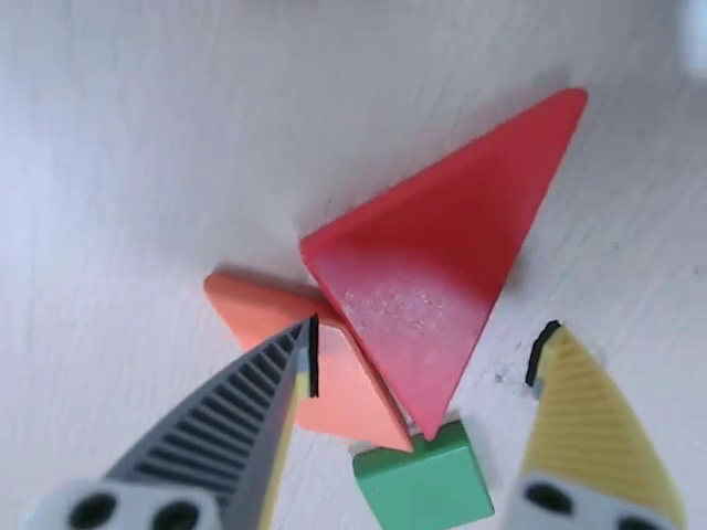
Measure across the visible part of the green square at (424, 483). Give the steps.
Physical span ~ 3.6 cm
Edge pixels: (368, 503), (480, 465)
Apparent span = sqrt((480 - 368)**2 + (503 - 465)**2) = 118 px
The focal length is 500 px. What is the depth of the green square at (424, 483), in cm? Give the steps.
Depth = focal length * physical span / apparent span = 500 * 3.6 / 118 = 15.3 cm
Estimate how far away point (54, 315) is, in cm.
12.2
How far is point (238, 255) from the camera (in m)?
0.118
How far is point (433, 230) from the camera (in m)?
0.115
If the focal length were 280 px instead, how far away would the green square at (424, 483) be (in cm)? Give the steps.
Depth = focal length * physical span / apparent span = 280 * 3.6 / 118 = 8.5 cm
